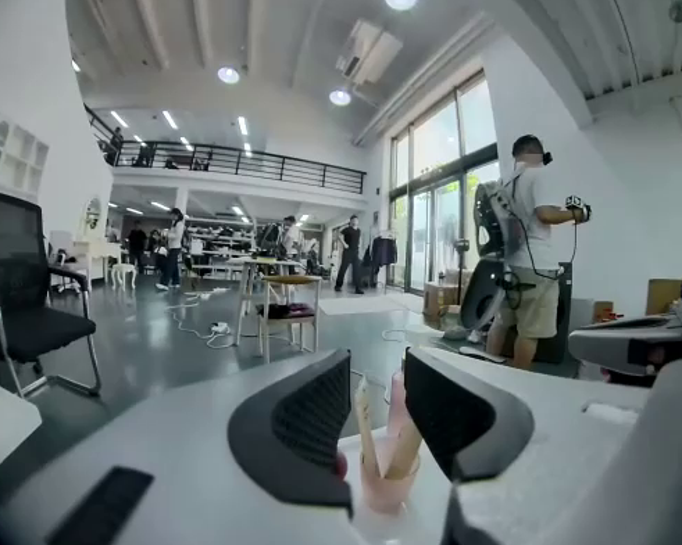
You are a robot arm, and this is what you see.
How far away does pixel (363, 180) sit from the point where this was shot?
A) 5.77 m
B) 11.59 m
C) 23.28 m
A
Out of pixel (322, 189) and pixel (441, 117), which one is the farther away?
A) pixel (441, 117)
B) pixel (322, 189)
B
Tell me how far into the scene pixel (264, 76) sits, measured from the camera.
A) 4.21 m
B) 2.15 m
A
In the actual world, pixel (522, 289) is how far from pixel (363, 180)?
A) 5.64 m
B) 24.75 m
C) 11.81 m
A
